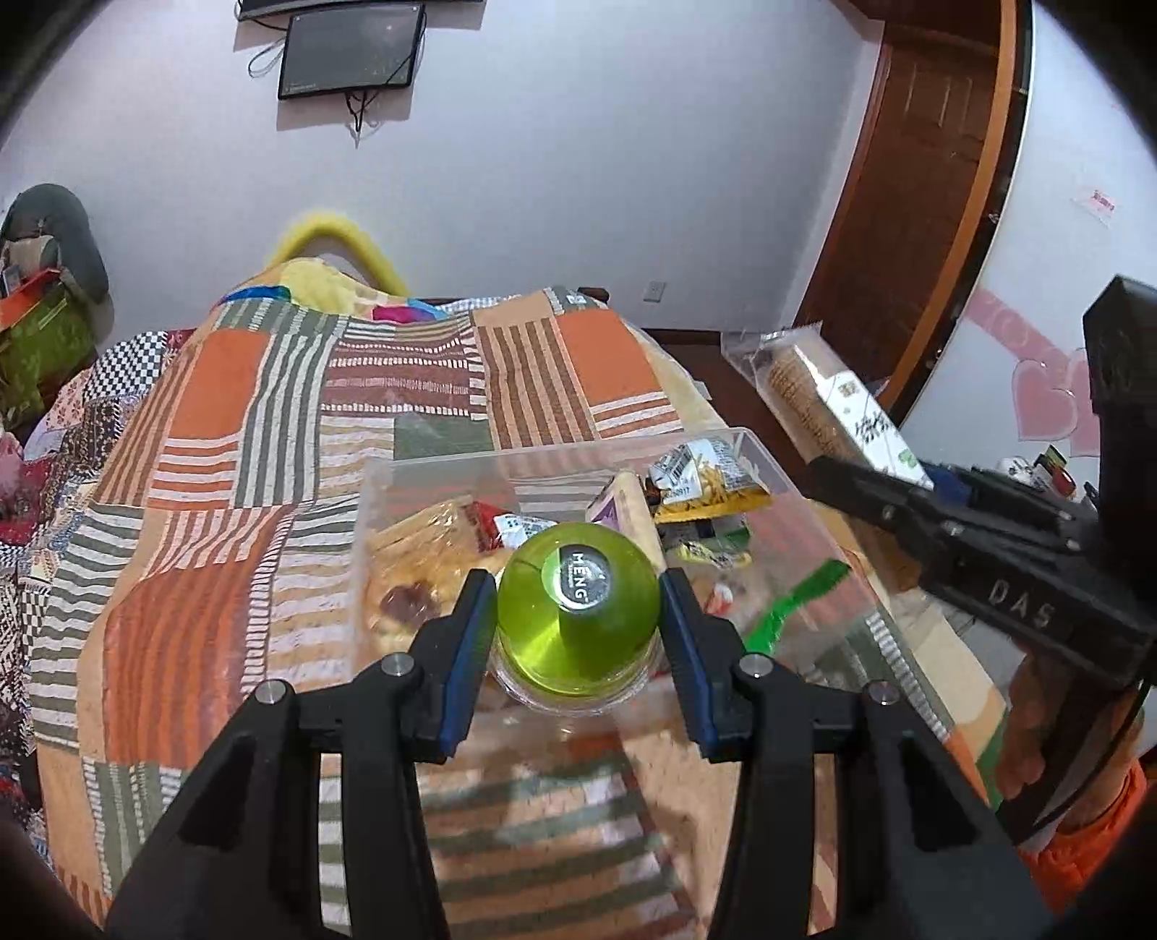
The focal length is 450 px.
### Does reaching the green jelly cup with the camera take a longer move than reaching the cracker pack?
no

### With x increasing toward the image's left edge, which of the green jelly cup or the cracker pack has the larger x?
the green jelly cup

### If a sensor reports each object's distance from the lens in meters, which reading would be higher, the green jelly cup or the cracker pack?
the cracker pack

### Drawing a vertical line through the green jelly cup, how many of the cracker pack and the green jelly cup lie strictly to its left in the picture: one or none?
none

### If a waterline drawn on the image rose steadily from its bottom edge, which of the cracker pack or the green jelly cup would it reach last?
the cracker pack

